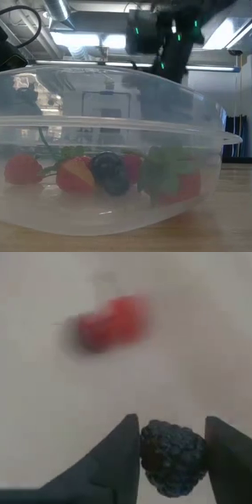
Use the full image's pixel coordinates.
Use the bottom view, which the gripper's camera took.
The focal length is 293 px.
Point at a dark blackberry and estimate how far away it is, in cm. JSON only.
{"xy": [173, 458], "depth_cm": 9.8}
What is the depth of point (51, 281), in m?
0.203
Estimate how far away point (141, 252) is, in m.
0.198
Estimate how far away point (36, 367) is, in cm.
20.1
